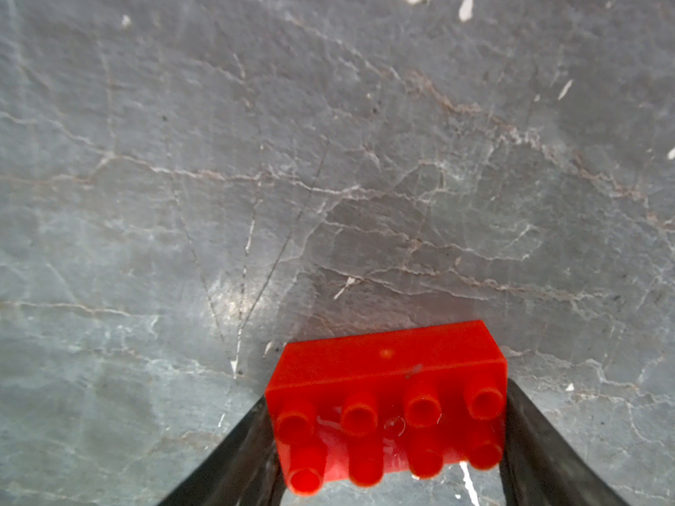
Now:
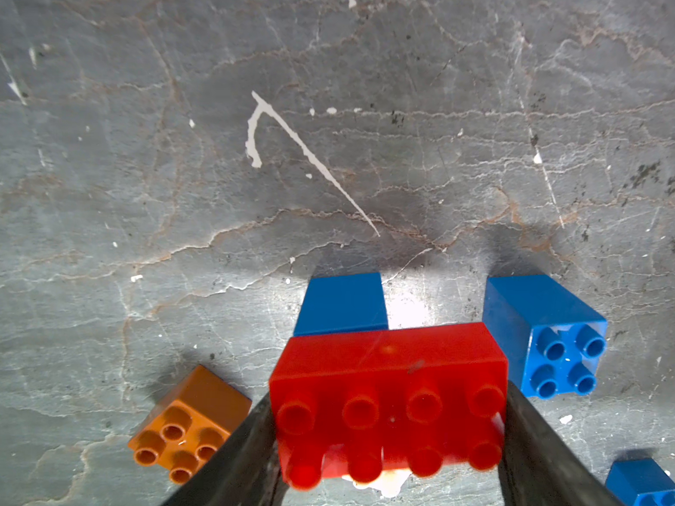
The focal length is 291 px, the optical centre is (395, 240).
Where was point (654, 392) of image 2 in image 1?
out of view
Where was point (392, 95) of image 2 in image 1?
hidden
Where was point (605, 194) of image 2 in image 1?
out of view
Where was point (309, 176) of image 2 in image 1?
[457, 496]
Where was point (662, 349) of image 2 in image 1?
out of view
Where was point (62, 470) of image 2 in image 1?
out of view
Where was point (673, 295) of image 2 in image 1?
out of view
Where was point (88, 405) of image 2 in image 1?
out of view
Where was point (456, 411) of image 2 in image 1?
moved
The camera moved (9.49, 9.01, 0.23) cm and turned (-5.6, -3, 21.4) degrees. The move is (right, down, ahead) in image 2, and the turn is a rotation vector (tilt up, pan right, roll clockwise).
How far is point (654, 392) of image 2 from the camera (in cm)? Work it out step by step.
In image 1: out of view, so can't triangulate
Depth by eye ≈ 18.1 cm
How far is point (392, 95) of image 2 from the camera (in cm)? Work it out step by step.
In image 1: hidden, so can't triangulate
Depth by eye ≈ 11.1 cm
